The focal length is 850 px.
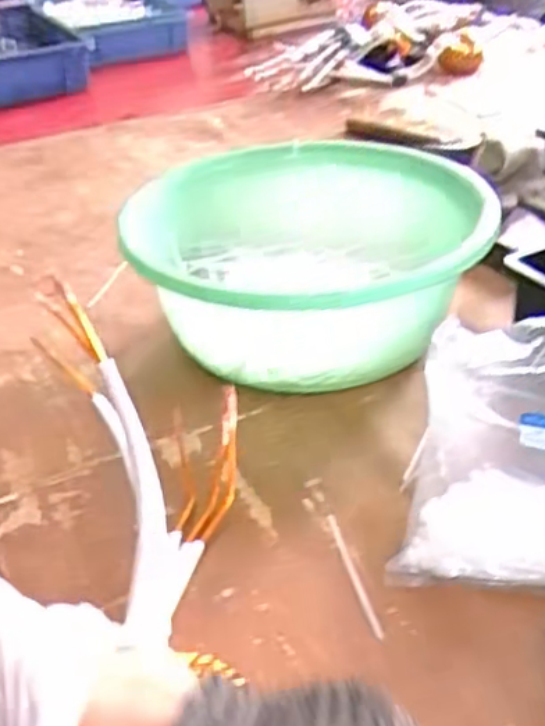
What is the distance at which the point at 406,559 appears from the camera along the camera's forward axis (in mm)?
539

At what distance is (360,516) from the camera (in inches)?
23.64

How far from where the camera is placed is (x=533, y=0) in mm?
2076

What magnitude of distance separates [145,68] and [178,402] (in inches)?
43.95

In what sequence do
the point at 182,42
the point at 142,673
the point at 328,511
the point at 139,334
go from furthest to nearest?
1. the point at 182,42
2. the point at 139,334
3. the point at 328,511
4. the point at 142,673

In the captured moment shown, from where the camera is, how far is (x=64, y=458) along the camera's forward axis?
669 mm

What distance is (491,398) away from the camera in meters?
0.617

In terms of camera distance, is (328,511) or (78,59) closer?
(328,511)

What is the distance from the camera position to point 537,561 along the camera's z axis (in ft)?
1.719

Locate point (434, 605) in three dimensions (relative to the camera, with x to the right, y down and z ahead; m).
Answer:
(0.102, 0.153, 0.519)

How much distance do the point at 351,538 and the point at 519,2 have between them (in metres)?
1.806

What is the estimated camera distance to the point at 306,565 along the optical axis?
0.558 m

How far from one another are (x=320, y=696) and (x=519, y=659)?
0.764 feet

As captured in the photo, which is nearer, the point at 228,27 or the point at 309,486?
the point at 309,486

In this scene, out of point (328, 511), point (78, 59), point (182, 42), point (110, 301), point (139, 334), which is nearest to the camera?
point (328, 511)

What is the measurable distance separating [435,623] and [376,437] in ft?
0.640

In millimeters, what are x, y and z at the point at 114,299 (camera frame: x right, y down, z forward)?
(-162, -61, 907)

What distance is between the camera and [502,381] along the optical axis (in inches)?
24.53

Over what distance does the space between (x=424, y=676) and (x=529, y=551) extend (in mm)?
110

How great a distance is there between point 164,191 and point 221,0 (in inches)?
47.83

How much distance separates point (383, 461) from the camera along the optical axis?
0.648 m

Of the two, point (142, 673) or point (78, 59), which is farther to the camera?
point (78, 59)

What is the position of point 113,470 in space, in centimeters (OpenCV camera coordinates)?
(-12.2, 8.4, 65.1)
